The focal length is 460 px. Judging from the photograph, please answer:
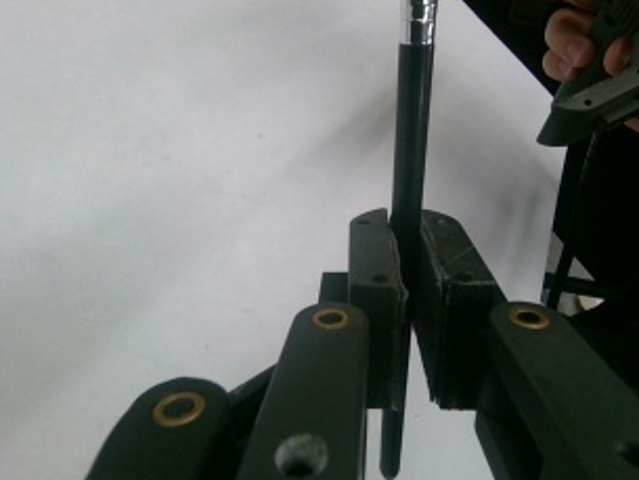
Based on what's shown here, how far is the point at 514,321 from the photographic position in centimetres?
7.0

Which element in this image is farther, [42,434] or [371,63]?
[371,63]

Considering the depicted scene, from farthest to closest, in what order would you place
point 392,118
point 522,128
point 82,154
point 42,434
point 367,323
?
point 522,128
point 392,118
point 82,154
point 42,434
point 367,323

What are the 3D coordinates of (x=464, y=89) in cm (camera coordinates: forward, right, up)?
(35.2, 11.5, 11.9)

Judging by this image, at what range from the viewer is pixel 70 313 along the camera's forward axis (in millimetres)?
143

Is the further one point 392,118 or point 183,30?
point 392,118

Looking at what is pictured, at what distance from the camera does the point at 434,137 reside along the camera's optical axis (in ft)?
0.980

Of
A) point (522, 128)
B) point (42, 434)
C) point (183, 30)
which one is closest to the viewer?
point (42, 434)

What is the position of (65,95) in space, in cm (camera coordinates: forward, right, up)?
(17.6, -9.4, 5.4)

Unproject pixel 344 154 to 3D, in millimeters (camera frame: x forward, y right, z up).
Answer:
(244, 14, 46)

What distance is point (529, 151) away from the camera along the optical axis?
36.4cm

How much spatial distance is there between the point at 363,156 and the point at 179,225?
0.379 feet

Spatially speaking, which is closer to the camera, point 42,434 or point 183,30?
point 42,434

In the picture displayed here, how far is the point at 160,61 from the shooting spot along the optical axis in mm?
207

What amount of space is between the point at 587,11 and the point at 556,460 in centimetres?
27.3

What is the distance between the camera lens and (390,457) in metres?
0.114

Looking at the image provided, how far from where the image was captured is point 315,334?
0.232 ft

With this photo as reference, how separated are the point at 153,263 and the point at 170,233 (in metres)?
0.014

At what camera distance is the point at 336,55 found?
28.2cm

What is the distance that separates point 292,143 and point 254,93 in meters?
0.032

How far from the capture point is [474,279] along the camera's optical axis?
77mm

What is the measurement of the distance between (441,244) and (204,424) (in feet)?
0.183

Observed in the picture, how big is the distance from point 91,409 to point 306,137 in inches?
6.08
